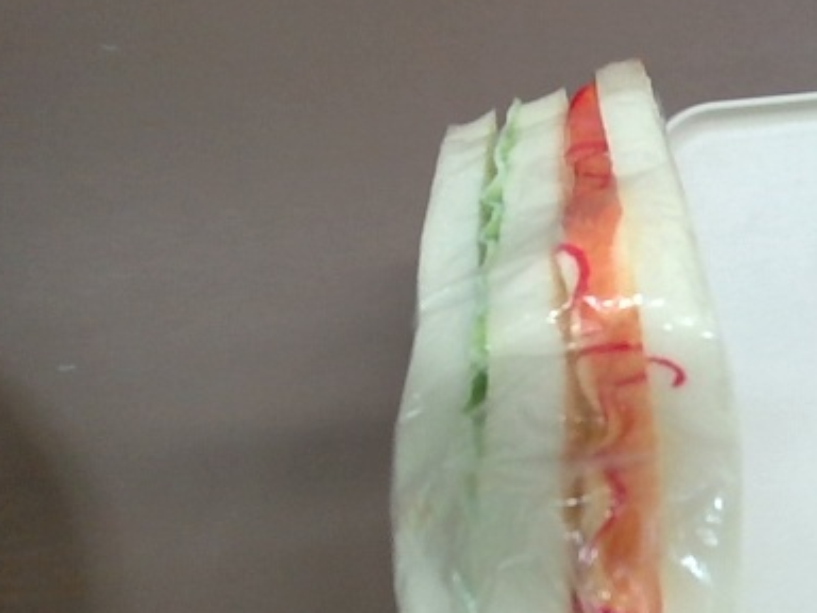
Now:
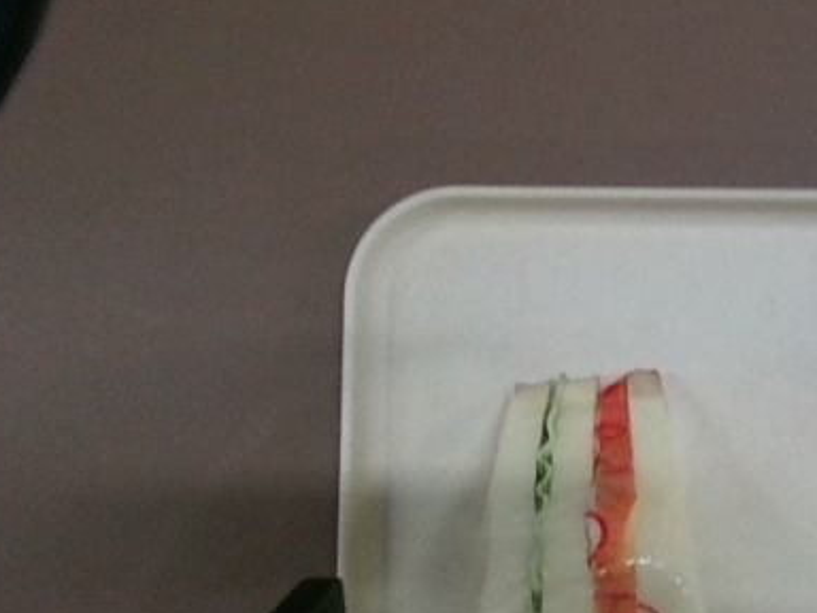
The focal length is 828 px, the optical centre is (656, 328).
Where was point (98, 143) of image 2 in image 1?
[428, 96]
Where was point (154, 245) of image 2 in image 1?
hidden
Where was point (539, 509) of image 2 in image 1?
moved
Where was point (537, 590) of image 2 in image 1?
moved
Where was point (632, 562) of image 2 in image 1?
moved
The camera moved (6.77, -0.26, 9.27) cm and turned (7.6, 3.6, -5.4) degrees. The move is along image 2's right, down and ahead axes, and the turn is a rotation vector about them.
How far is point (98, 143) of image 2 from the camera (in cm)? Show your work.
Same point in image 1: (428, 96)
Lens distortion: small
Without the rotation = (428, 96) rotated by (-7.6, -3.6, 5.4) degrees = (396, 185)
Disparity in x = 396 - 98 = 298 px
Pixels from centre = 396 - 656 = -260 px
Depth = (focal length * move right - pixels from centre * move ahead) / disparity = (828 * 6.77 - (-260) * 9.27) / 298 = (5605.56 - (-2410.2)) / 298 = 8015.76 / 298 = 26.9 cm
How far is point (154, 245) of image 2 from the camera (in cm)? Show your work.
Same point in image 1: hidden, so can't triangulate
Depth: about 26.3 cm
